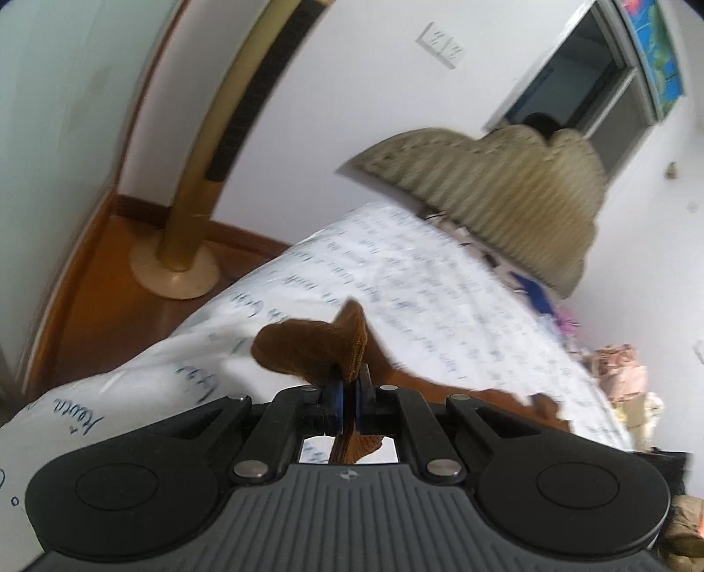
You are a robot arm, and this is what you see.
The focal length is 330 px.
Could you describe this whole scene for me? This is a tilted view of a bedroom, with a bed covered in a white sheet printed with script and a beige ribbed headboard against a white wall. A brown piece of fabric lies on the bed, held up near a black gripper in the foreground. A gold tower fan stands on the reddish-brown floor to the left, and various items are piled along the far side of the bed.
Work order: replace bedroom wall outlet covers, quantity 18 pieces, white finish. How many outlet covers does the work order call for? 18 pieces
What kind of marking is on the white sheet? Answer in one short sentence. The white sheet is printed with dark cursive handwriting.
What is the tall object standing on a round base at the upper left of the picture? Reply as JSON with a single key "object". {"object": "gold tower fan"}
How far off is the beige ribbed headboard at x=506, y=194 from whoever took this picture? About 49.7 inches.
